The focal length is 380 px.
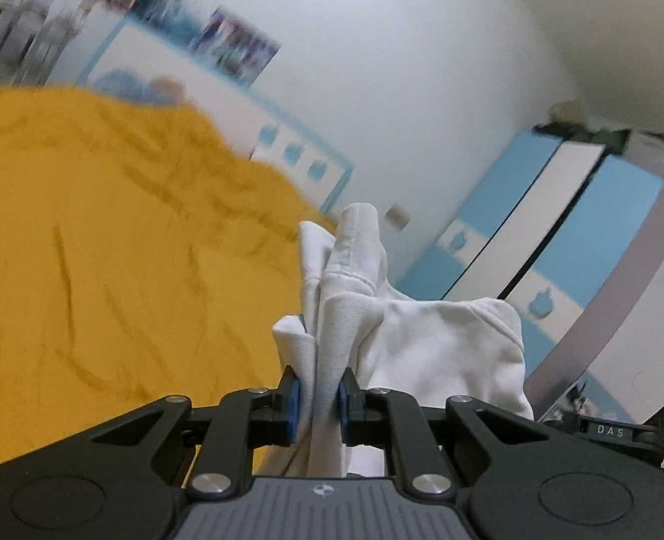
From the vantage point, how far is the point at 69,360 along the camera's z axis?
0.32 m

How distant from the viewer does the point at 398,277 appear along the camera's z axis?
2418 millimetres

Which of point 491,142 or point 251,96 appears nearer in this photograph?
point 251,96

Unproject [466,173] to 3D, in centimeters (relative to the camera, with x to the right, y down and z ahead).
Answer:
(86.2, -61.9, 223.2)

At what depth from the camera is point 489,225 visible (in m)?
2.07

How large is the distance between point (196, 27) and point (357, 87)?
910 mm

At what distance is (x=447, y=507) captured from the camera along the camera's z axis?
52mm

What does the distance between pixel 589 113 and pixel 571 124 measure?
0.36 meters

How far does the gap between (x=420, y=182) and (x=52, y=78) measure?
2.21m

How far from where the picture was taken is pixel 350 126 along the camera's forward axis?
6.344ft

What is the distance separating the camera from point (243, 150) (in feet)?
5.80

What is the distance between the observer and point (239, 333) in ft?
2.02

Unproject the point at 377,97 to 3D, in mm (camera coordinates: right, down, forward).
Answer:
(253, -949, 1900)

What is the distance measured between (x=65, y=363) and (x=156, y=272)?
0.30 meters

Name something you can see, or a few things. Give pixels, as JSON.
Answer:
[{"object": "white garment", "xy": [426, 347]}]

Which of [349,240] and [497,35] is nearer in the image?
[349,240]

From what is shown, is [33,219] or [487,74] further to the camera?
[487,74]

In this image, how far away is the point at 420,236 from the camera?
2.33 m
